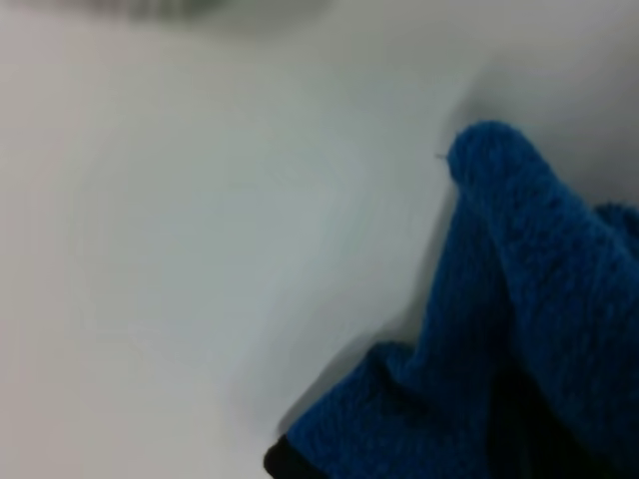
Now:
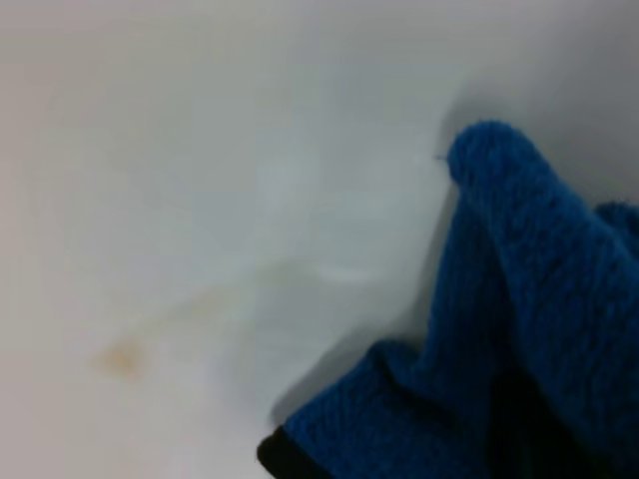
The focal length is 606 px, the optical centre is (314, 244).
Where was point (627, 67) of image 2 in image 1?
out of view
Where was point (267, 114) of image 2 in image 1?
out of view
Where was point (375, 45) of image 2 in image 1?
out of view
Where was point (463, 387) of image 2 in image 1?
moved
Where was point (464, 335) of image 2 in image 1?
moved
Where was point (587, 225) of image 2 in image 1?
on the gripper
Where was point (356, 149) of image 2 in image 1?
out of view
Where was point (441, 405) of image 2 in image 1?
moved
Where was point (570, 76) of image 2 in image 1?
out of view
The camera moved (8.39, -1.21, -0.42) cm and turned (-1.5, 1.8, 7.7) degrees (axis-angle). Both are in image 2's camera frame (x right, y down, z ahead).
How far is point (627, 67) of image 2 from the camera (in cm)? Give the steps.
Match in image 1: out of view, so can't triangulate
Estimated depth: about 11.8 cm
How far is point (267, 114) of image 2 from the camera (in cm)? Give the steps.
Match in image 1: out of view, so can't triangulate
Estimated depth: about 12.7 cm
